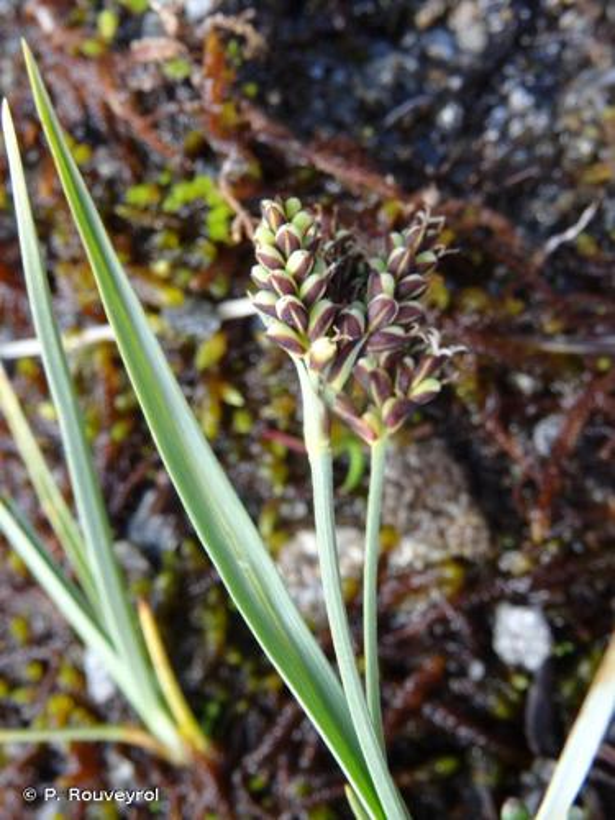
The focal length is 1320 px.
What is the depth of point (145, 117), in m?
0.137
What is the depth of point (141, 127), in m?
0.136
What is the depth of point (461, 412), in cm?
13.9
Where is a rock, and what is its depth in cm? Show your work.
Location: (430, 507)
Endpoints: (410, 445), (448, 556)
Size in the image = sqrt((448 - 410)**2 + (556 - 445)**2) = 117 px
Real size ~ 1.2 cm
Depth = focal length * real size / size in the image = 1320 * 1.2 / 117 = 13.5 cm
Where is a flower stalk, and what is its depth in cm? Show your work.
Location: (373, 584)
Endpoints: (376, 440), (382, 748)
Size in the image = sqrt((382 - 376)**2 + (748 - 440)**2) = 308 px
Real size ~ 2.4 cm
Depth = focal length * real size / size in the image = 1320 * 2.4 / 308 = 10.3 cm
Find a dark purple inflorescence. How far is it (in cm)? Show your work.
Location: (353, 315)
Endpoints: (269, 200), (417, 405)
Size in the image = sqrt((417 - 269)**2 + (405 - 200)**2) = 253 px
Real size ~ 1.9 cm
Depth = focal length * real size / size in the image = 1320 * 1.9 / 253 = 9.9 cm
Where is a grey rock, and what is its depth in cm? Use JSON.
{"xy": [522, 637], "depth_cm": 13.6}
